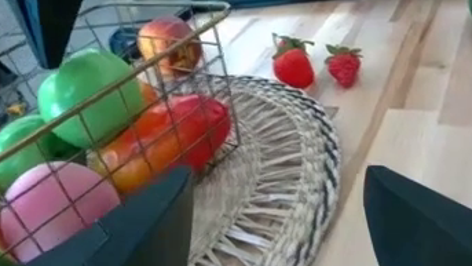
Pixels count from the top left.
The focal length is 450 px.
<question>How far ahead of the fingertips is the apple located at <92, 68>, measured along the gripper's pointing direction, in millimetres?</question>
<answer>200 millimetres</answer>
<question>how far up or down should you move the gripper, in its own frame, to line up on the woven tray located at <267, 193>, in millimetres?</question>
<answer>115 millimetres down</answer>
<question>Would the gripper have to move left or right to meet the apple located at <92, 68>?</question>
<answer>left</answer>
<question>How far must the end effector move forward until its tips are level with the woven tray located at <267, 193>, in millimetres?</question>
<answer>190 millimetres</answer>
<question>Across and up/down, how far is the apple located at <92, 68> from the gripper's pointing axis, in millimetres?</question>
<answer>111 millimetres left / 23 millimetres down</answer>
